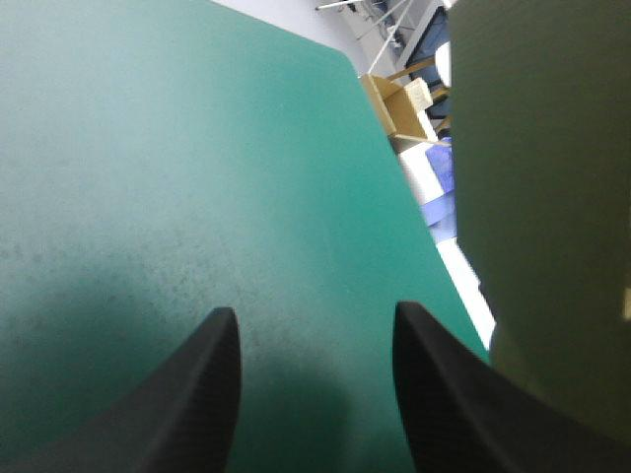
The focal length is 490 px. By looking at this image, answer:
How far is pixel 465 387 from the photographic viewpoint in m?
0.079

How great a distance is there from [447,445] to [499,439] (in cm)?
1.8

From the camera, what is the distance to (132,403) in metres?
0.078

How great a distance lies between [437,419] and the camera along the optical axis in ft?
0.278

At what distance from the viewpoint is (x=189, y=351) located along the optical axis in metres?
0.094

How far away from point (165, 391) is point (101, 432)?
0.041 ft

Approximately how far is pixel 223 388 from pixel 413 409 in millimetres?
39

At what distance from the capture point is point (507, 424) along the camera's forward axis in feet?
0.224

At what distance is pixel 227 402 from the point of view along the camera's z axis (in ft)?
0.338

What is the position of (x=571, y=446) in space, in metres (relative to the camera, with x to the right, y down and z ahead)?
(0.032, 0.029, 0.062)

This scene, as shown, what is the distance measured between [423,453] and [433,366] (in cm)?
2.1

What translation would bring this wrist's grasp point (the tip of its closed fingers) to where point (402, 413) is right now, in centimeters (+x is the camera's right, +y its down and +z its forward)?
(1.9, 1.3, -1.1)

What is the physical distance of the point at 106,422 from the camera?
0.238ft

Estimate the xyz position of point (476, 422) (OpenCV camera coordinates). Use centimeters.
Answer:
(2.3, 2.9, 6.8)

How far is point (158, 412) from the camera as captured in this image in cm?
7.5

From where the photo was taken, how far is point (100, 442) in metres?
0.067

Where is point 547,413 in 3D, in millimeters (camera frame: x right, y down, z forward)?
(34, 29, 71)
